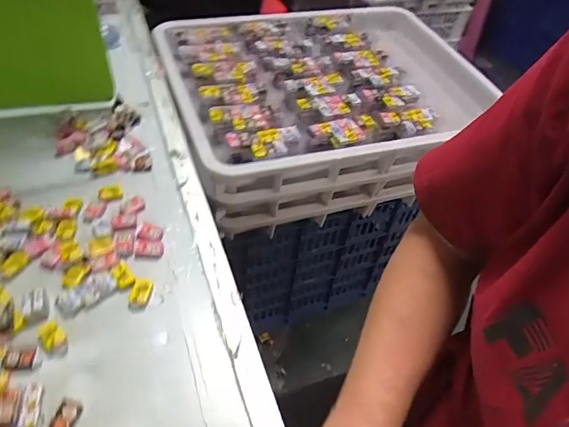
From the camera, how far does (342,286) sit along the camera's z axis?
115.8 centimetres

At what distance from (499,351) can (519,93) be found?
15.7 cm

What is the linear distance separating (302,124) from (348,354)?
2.133ft

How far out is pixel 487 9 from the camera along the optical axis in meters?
2.253

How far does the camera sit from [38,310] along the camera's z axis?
0.384 m

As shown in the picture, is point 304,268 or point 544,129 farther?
point 304,268

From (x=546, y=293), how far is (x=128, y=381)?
31.7 centimetres

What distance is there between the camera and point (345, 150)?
2.269 ft

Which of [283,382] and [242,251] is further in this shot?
[283,382]

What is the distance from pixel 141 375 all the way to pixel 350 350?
82.4 centimetres

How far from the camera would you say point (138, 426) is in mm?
338

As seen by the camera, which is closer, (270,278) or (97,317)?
(97,317)

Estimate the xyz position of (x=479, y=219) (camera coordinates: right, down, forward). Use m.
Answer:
(0.133, 0.004, 0.291)

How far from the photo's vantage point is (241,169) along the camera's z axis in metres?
0.627

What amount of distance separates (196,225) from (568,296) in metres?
0.358

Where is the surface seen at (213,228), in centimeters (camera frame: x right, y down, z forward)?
(-7.8, 1.7, 47.3)

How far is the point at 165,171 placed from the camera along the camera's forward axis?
536 mm

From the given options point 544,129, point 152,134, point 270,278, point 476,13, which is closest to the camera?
point 544,129

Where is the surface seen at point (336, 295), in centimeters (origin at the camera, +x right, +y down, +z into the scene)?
(14.2, 22.5, 117.3)

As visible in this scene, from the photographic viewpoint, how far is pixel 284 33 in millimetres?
1005

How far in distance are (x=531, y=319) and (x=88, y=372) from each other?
33.9cm

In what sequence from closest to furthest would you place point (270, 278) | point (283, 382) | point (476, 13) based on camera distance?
point (270, 278)
point (283, 382)
point (476, 13)

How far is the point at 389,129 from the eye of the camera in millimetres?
773
